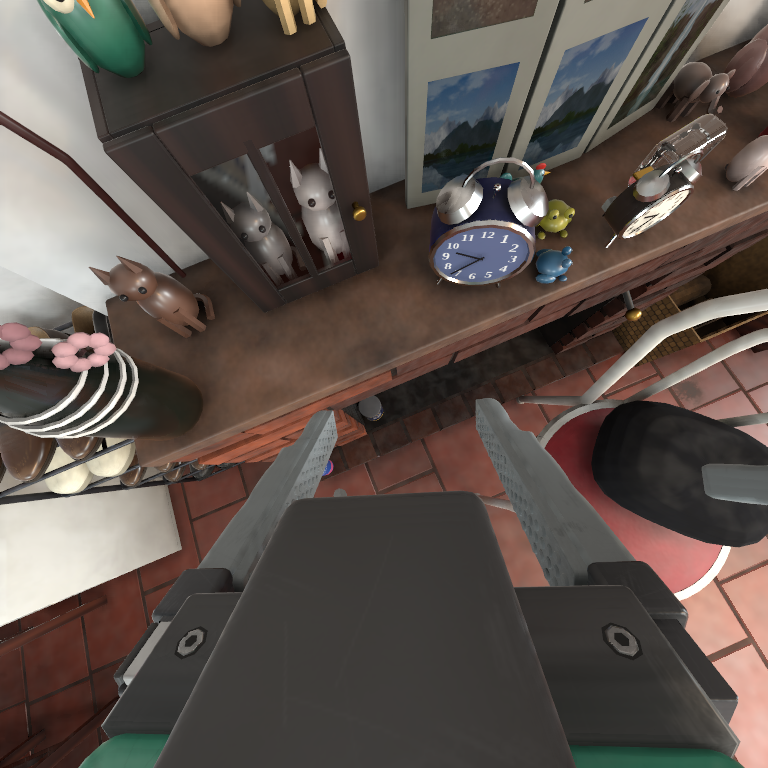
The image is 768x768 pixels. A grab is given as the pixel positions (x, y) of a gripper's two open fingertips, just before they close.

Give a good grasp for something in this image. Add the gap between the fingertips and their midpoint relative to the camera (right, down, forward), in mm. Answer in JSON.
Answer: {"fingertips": [[658, 158], [693, 204]], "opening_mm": 65, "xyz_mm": [311, -216, 332]}

